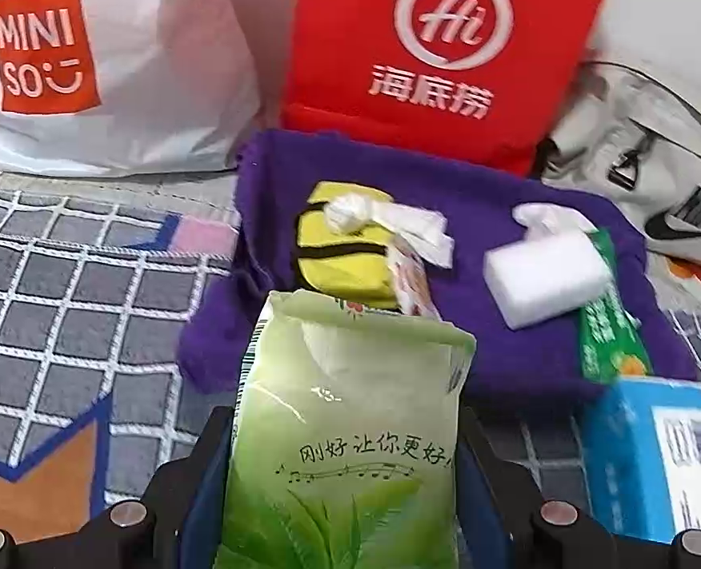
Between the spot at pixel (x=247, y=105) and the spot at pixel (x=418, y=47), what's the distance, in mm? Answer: 142 mm
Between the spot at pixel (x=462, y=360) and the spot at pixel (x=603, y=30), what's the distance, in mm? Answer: 491 mm
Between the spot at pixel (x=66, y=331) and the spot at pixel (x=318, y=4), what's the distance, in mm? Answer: 279 mm
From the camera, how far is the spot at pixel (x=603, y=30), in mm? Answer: 424 mm
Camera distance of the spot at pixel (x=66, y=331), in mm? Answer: 260 mm
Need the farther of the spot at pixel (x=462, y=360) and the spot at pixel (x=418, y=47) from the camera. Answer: the spot at pixel (x=418, y=47)
